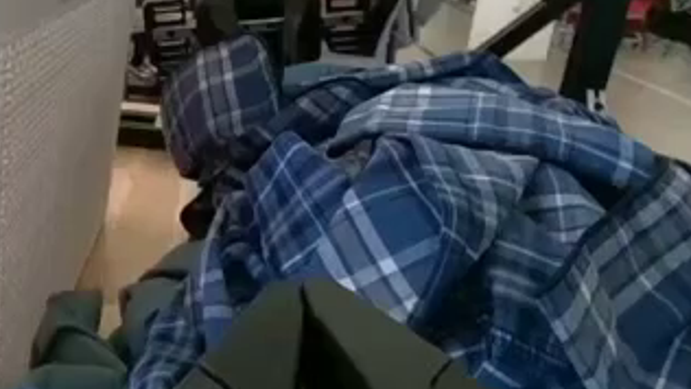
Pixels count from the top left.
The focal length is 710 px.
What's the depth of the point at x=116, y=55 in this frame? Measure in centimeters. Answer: 39.4 centimeters
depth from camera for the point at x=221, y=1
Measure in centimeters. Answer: 52.4 centimeters
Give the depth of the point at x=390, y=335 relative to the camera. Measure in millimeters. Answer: 83 millimeters
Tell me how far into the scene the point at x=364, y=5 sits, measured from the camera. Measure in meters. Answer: 0.599 meters
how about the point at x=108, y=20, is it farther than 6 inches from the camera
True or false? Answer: True
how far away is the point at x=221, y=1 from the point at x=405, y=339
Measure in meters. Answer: 0.482 meters
